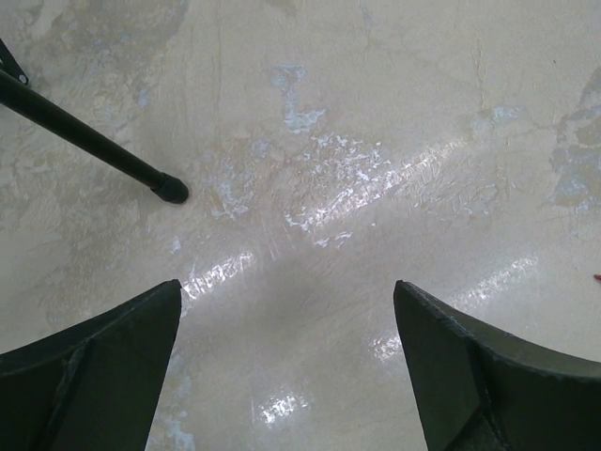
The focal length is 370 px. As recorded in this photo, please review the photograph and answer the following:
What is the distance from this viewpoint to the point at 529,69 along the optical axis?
0.939 feet

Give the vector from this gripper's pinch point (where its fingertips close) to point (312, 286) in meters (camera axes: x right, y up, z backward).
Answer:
(0.012, -0.018, -0.122)

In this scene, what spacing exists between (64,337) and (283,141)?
217 millimetres

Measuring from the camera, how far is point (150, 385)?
0.118m

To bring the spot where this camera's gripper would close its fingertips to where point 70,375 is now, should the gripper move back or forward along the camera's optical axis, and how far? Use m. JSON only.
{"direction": "back", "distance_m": 0.071}

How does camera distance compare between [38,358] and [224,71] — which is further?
[224,71]

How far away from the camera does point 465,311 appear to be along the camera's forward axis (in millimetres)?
269

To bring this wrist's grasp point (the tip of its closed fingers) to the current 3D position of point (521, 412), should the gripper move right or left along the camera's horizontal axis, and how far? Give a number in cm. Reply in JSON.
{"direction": "right", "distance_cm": 4.6}

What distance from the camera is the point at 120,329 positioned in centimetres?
9.8

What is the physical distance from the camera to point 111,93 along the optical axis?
0.929ft

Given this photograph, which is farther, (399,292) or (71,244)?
(71,244)

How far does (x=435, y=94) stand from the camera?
284mm

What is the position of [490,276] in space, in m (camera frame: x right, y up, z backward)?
(0.138, -0.036, -0.272)

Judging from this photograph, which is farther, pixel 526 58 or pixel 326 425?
pixel 526 58

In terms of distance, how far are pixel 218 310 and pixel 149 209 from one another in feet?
0.301

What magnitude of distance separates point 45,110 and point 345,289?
208 millimetres

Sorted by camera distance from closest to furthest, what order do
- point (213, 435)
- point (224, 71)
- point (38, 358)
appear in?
point (38, 358), point (213, 435), point (224, 71)

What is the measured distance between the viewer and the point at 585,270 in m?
0.273

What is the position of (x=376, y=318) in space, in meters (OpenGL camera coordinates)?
(0.051, -0.066, -0.269)

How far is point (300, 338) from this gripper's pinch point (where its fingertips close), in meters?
0.132

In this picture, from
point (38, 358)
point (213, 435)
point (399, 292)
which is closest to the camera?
point (38, 358)

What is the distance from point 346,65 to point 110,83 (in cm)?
18.5

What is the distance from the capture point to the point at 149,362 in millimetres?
117

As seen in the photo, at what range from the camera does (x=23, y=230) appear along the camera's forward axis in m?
0.273

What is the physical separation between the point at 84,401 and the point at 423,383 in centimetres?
9.3

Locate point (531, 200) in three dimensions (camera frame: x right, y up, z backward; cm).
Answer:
(17.1, 2.1, -27.7)

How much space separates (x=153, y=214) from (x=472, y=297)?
24.7cm
